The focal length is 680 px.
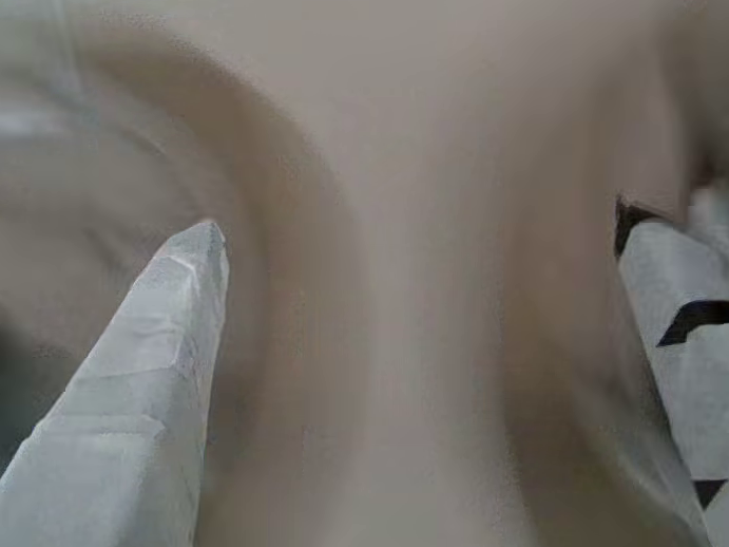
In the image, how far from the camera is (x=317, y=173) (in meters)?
0.203

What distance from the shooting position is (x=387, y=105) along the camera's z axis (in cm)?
20.7

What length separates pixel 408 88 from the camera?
0.681ft

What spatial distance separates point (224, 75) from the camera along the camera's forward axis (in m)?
0.225

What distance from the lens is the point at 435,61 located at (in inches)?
8.25

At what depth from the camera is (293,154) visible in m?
0.207

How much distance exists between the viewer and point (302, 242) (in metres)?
0.202

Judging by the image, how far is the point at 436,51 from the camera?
21.0 centimetres
